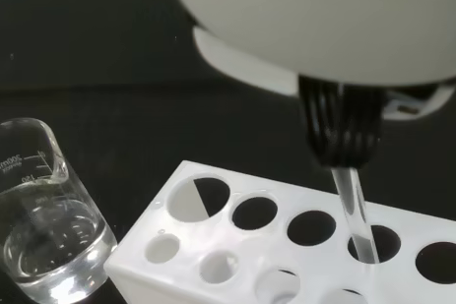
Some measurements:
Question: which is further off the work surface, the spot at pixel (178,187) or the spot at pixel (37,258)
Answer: the spot at pixel (178,187)

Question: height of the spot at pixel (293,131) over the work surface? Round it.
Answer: approx. 0 centimeters

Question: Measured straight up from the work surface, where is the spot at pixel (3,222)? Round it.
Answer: approx. 8 centimeters

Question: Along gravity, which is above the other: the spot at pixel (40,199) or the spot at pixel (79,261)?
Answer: the spot at pixel (40,199)

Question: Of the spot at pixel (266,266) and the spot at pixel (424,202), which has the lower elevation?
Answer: the spot at pixel (424,202)

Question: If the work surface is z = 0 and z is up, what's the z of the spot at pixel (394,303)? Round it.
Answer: approx. 9 centimeters

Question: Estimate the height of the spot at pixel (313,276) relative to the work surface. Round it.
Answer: approx. 9 centimeters

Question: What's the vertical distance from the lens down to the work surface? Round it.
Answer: approx. 29 centimeters

